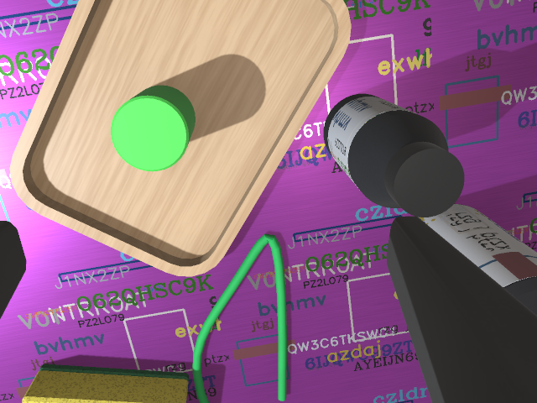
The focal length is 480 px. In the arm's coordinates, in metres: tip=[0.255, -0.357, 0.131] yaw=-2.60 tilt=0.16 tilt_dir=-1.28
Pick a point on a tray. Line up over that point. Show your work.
Tray: pixel (230, 91)
Going straight down, the gripper lands at: (222, 107)
Gap right in the picture ≈ 0.006 m
Gap up in the picture ≈ 0.009 m
Picture right, in the arm's axes = (cos(yaw), sin(yaw)) = (cos(-2.60), sin(-2.60)) = (-0.857, -0.516)
Picture up, in the arm's axes = (-sin(yaw), cos(yaw)) = (0.516, -0.857)
Move = gap right × picture right + gap up × picture up = 0.006 × (-0.857, -0.516) + 0.009 × (0.516, -0.857) = (0.000, -0.011) m
New position = tip + move = (0.255, -0.357) + (0.000, -0.011) = (0.255, -0.368) m
Length of the move = √(0.000² + (-0.011)²) = 0.011 m
Lined up to begin with (within 0.02 m)? 0.011 < 0.02, so yes
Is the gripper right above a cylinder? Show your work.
Cylinder: pixel (153, 128)
Going straight down, the gripper lands at: (222, 107)
Gap right in the picture ≈ -0.033 m
Gap up in the picture ≈ -0.003 m
Picture right, in the arm's axes = (cos(yaw), sin(yaw)) = (cos(-2.60), sin(-2.60)) = (-0.857, -0.516)
Picture up, in the arm's axes = (-sin(yaw), cos(yaw)) = (0.516, -0.857)
Move = gap right × picture right + gap up × picture up = -0.033 × (-0.857, -0.516) + (-0.003) × (0.516, -0.857) = (0.027, 0.020) m
New position = tip + move = (0.255, -0.357) + (0.027, 0.020) = (0.282, -0.337) m
Length of the move = √(0.027² + 0.020²) = 0.034 m
Lined up (within 0.02 m)? 0.034 ≥ 0.02, so no
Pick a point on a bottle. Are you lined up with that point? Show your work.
Bottle: pixel (393, 155)
Going straight down, the gripper lands at: (222, 107)
Gap right in the picture ≈ 0.075 m
Gap up in the picture ≈ -0.007 m
Picture right, in the arm's axes = (cos(yaw), sin(yaw)) = (cos(-2.60), sin(-2.60)) = (-0.857, -0.516)
Picture up, in the arm's axes = (-sin(yaw), cos(yaw)) = (0.516, -0.857)
Move = gap right × picture right + gap up × picture up = 0.075 × (-0.857, -0.516) + (-0.007) × (0.516, -0.857) = (-0.068, -0.033) m
New position = tip + move = (0.255, -0.357) + (-0.068, -0.033) = (0.187, -0.390) m
Length of the move = √((-0.068)² + (-0.033)²) = 0.076 m
Lined up (within 0.02 m)? 0.076 ≥ 0.02, so no
